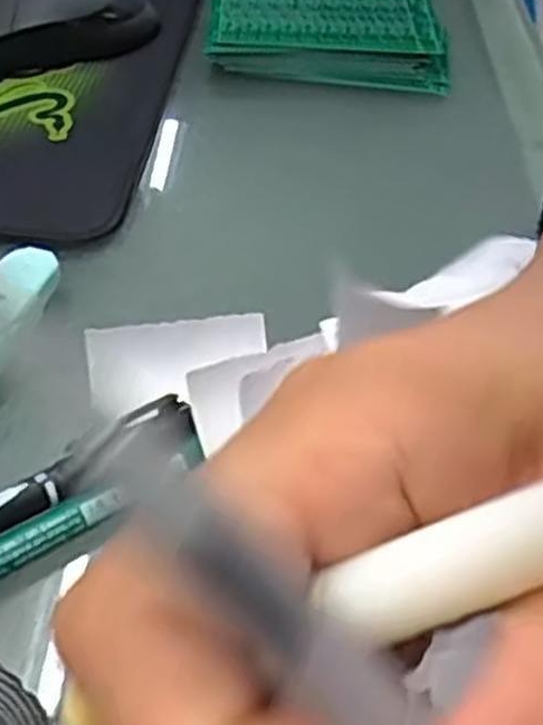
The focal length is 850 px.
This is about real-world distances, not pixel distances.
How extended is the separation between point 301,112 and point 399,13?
0.080m

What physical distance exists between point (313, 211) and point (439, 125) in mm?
80

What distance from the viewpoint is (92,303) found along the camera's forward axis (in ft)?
0.987

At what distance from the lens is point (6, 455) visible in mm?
257

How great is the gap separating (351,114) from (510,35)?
0.123 metres

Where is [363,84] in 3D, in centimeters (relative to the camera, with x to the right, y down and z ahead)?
(4.5, -13.6, 40.5)

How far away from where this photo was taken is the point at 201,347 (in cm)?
27.0

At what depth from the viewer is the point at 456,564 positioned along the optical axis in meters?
0.099

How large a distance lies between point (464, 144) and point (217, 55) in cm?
12.7

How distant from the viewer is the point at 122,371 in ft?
0.875

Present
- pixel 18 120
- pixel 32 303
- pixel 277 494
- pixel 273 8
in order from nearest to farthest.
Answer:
pixel 277 494, pixel 32 303, pixel 18 120, pixel 273 8

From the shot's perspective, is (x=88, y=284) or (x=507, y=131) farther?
(x=507, y=131)

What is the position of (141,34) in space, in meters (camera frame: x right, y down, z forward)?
(-0.069, -0.173, 0.432)

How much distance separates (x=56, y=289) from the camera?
29.5 centimetres

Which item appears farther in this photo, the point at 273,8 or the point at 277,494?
the point at 273,8

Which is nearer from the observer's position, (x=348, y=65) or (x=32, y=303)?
(x=32, y=303)

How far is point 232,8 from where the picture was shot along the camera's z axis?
0.422m

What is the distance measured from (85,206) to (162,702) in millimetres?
265

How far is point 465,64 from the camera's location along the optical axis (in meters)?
0.421

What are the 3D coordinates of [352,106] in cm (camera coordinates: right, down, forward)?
(3.9, -12.4, 40.1)

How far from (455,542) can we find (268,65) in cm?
34.7

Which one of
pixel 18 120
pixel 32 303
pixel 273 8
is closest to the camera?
pixel 32 303

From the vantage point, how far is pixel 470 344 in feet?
0.385
